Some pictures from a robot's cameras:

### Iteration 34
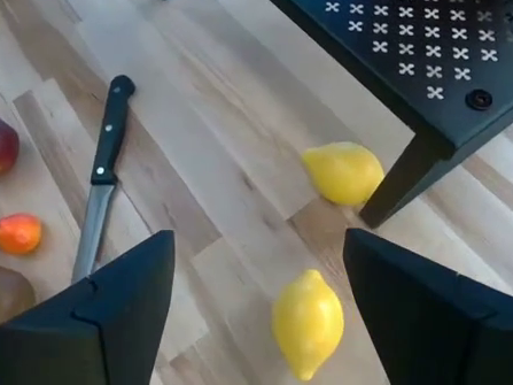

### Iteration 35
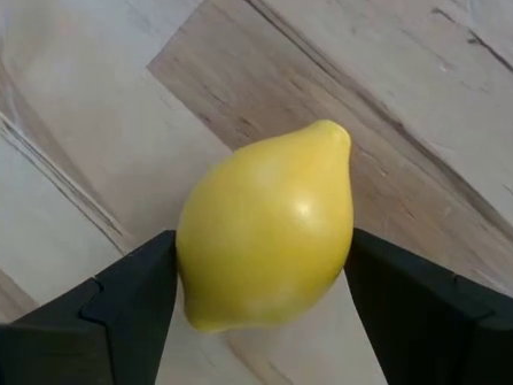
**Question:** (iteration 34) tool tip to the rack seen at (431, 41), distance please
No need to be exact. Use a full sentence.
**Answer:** Distance from the claw tips to the rack seen at (431, 41) is estimated at 126 millimetres.


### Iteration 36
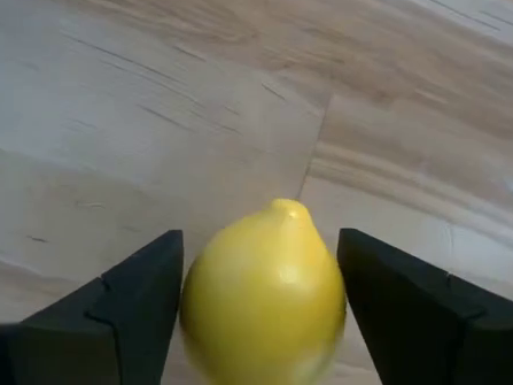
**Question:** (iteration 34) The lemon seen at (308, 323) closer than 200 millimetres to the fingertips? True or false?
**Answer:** True

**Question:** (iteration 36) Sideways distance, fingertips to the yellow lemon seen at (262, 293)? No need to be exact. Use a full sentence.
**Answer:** To line the gripper up with the yellow lemon seen at (262, 293), it needs to move 4 millimetres to the left.

